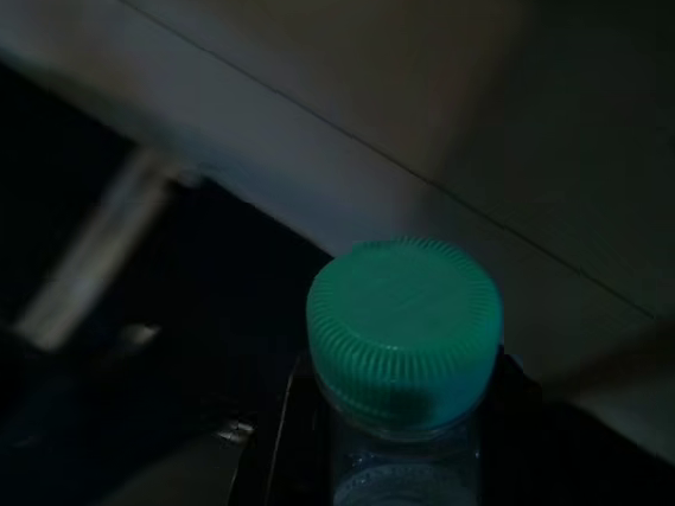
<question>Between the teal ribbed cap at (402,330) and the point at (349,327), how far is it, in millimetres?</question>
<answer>7mm</answer>
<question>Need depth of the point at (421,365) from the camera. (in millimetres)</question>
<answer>60mm</answer>
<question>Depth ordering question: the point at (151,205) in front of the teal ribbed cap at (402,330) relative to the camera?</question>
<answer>no</answer>
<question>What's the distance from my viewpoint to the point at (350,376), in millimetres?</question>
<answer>62mm</answer>
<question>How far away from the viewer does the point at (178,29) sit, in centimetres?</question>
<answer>74.7cm</answer>
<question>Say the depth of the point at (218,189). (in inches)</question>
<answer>27.3in</answer>
